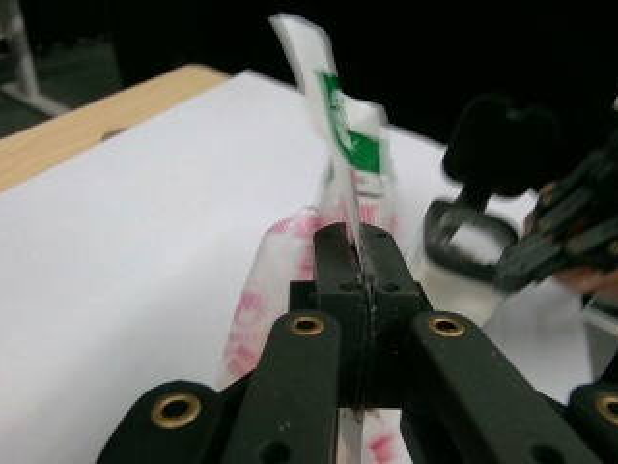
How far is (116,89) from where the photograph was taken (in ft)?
6.498

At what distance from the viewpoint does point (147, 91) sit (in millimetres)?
591

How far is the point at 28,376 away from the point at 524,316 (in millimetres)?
386

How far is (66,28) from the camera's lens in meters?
2.155

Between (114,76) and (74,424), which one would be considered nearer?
(74,424)

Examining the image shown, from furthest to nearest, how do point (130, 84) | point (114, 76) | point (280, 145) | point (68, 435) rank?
point (114, 76) > point (130, 84) > point (280, 145) > point (68, 435)

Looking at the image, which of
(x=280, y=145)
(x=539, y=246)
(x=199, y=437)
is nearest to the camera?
(x=199, y=437)

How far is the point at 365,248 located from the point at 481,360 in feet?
0.149

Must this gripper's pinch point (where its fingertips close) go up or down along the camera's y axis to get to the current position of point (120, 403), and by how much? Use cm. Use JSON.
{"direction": "down", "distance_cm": 9.6}

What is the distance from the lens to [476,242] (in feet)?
1.029

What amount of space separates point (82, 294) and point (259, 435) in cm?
30.1

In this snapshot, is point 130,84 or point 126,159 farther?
point 130,84

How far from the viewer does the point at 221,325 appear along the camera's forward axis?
30.8 cm

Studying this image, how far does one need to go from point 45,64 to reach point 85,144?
2.001 meters

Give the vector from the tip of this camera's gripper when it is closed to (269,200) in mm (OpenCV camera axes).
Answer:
(-51, -40, 316)

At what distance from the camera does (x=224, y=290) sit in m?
0.333

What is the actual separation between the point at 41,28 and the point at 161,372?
7.995 feet

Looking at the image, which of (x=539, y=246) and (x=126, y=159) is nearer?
(x=539, y=246)

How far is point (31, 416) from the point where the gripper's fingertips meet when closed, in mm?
232

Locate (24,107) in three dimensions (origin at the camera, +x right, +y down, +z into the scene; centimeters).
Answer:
(-119.6, -52.4, 176.0)

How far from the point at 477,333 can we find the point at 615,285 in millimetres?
300

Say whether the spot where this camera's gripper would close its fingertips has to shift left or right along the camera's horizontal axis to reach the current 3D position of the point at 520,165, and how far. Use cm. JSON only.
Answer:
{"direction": "right", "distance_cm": 15.5}

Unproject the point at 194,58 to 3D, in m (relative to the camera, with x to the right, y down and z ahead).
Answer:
(-0.450, -0.678, 1.642)

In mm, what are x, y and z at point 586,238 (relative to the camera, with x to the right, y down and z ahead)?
(172, 4, 256)

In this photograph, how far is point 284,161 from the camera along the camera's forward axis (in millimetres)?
489

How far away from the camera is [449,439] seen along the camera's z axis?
0.219 ft

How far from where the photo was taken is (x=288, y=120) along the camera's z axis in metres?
0.562
